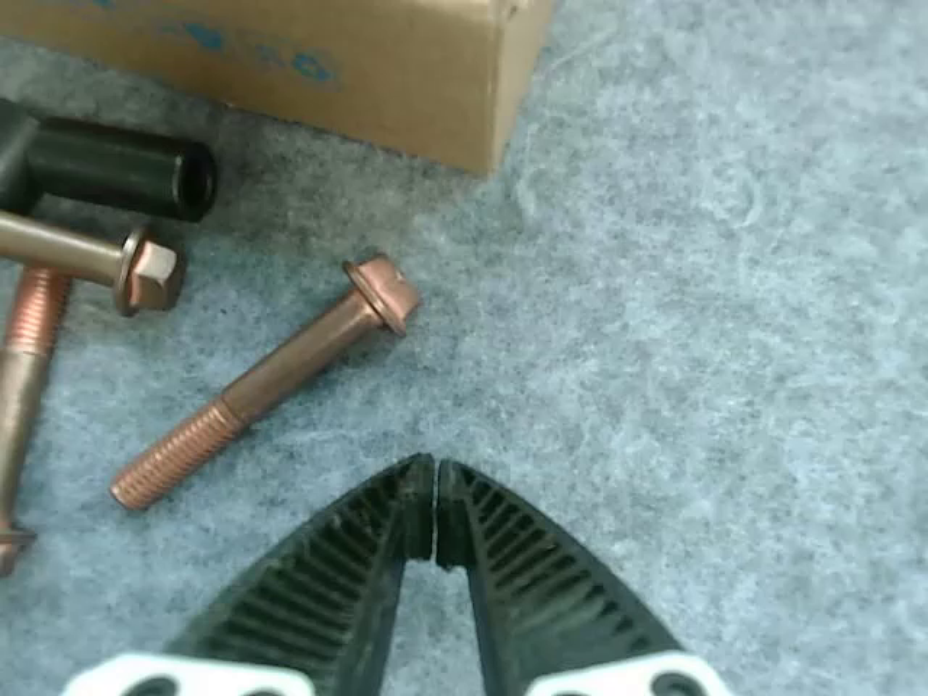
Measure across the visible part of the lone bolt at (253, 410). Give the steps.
True size ≈ 7.1 cm
Opposite edges: (157, 500), (401, 274)
Size in pixels = sqrt((401 - 157)^2 + (500 - 274)^2) = 333 px
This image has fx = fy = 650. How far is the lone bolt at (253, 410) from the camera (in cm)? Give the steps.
Distance from the camera = focal length * true size / size in pixels = 650 * 7.1 / 333 = 13.9 cm
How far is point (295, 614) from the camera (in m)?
0.09
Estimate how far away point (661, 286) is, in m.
0.15
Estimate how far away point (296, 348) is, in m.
0.14
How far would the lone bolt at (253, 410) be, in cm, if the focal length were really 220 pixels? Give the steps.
Distance from the camera = focal length * true size / size in pixels = 220 * 7.1 / 333 = 4.7 cm
